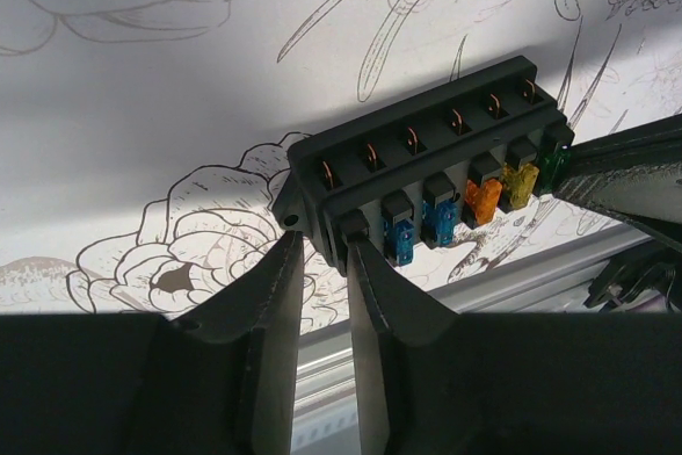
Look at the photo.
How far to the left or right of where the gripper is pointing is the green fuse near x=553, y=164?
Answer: 0.083 m to the right
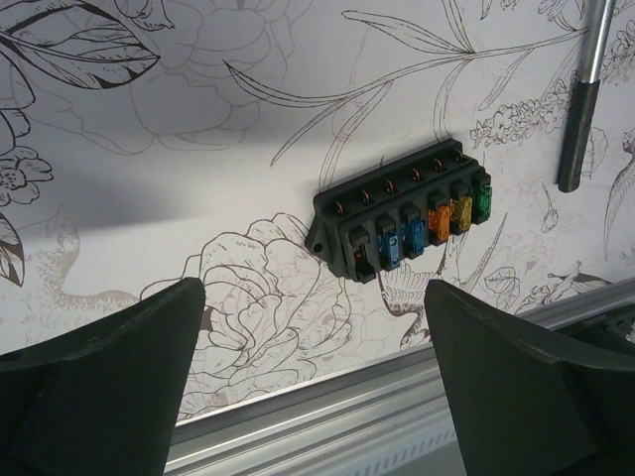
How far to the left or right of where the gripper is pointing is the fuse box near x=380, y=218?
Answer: 0.037 m to the right
